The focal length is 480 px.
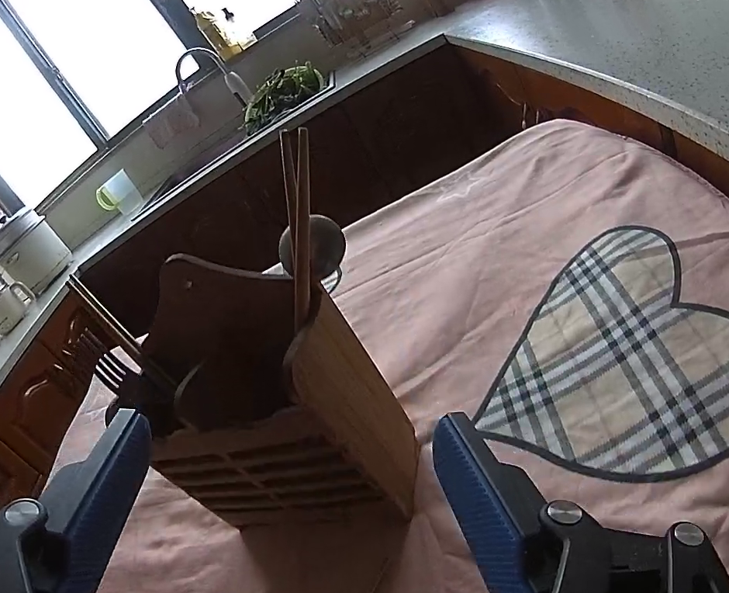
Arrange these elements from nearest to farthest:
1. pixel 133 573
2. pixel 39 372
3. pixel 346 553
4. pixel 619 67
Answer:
pixel 346 553, pixel 133 573, pixel 619 67, pixel 39 372

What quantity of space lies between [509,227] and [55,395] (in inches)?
52.57

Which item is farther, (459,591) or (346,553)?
(346,553)

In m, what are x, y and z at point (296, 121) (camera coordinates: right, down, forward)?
(-0.179, -0.489, 1.265)

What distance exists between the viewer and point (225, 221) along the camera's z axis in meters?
1.420

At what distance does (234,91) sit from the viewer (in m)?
1.592

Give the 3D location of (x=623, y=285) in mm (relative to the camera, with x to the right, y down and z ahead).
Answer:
(184, -7, 301)

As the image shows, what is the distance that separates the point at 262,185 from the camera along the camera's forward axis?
136.7cm

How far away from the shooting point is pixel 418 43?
47.49 inches

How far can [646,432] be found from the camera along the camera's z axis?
222 millimetres

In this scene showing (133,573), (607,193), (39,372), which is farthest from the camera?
(39,372)

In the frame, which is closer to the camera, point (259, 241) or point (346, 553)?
point (346, 553)

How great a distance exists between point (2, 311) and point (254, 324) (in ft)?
5.237

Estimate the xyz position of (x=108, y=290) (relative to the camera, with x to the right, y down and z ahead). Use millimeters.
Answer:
(-910, -19, 1534)

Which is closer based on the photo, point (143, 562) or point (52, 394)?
point (143, 562)

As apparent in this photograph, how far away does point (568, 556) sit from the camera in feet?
0.222

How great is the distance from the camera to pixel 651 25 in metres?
0.496

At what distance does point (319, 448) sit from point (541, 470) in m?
0.127

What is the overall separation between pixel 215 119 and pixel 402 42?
0.828 metres

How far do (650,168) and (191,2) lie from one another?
77.67 inches

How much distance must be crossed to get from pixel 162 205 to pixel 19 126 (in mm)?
1333

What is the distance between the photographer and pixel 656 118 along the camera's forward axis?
15.21 inches

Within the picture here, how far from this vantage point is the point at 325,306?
0.246 meters
